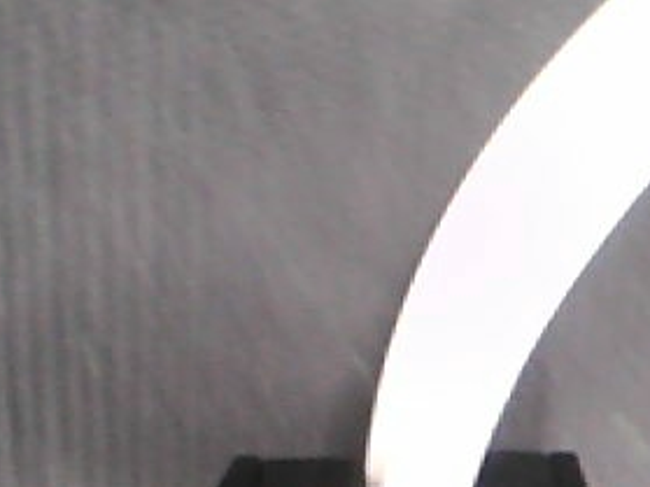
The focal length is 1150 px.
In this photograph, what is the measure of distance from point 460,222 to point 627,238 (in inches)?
0.73

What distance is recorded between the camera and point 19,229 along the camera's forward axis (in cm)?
11.5

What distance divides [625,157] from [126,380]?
0.182ft

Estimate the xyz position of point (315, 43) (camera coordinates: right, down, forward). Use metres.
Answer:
(-0.001, -0.019, 0.108)

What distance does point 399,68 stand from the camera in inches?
4.25

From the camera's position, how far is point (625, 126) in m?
0.104

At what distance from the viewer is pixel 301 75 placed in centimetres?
10.9

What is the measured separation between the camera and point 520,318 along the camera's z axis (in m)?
0.107

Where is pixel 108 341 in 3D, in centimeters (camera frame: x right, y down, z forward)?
(-2.2, 1.0, 12.0)

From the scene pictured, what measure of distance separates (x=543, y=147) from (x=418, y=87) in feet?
0.043

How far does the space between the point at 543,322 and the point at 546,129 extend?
0.018 metres

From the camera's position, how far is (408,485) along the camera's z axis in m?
0.107

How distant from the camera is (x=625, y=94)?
0.343ft

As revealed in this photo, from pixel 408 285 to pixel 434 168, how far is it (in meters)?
0.012

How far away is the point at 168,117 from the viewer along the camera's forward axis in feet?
0.364

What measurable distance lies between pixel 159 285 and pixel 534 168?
0.130 feet

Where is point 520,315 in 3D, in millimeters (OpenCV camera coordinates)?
(18, 7, 107)

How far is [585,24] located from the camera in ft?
0.345
